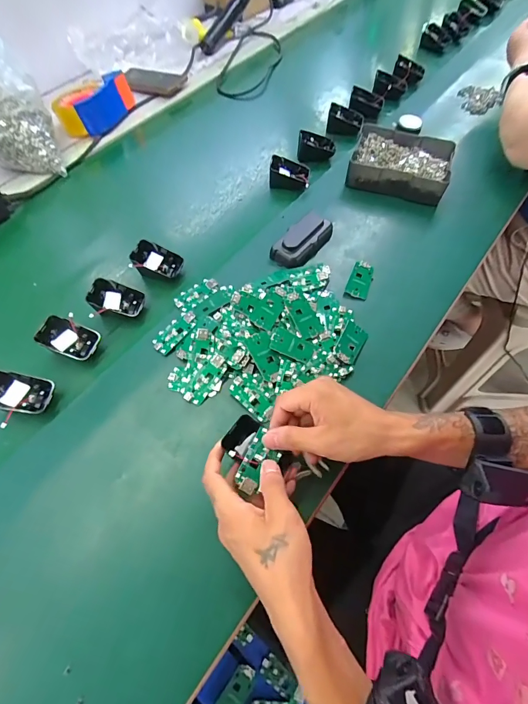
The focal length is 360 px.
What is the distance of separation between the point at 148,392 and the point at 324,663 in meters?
0.310

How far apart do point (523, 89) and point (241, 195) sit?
1.622ft

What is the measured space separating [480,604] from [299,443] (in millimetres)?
203

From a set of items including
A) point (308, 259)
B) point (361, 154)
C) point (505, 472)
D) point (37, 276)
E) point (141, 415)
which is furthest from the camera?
point (37, 276)

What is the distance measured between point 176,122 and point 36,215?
366mm

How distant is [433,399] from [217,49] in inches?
45.22

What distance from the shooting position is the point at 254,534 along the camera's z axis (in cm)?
29.2

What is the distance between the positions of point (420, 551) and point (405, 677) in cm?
21.9

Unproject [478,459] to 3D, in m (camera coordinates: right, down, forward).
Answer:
(0.193, 0.097, 0.327)

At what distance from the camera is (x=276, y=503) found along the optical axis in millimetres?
311

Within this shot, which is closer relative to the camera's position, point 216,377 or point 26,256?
point 216,377

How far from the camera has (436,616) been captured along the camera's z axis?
1.252 feet

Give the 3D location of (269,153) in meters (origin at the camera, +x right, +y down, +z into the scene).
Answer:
(0.011, -0.376, 0.688)

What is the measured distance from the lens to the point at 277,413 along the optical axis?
360 millimetres

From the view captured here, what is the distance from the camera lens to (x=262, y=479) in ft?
1.096

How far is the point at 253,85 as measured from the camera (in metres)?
0.845

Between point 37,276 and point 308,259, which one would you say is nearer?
point 308,259

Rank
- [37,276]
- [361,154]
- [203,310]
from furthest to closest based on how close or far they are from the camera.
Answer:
[37,276] > [361,154] > [203,310]

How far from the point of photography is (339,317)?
1.580ft

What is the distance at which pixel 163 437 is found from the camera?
415mm

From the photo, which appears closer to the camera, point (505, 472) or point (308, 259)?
point (505, 472)

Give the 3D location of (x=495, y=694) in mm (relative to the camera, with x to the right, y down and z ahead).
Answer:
(164, 243, 258)

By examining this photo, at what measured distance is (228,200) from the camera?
25.00 inches
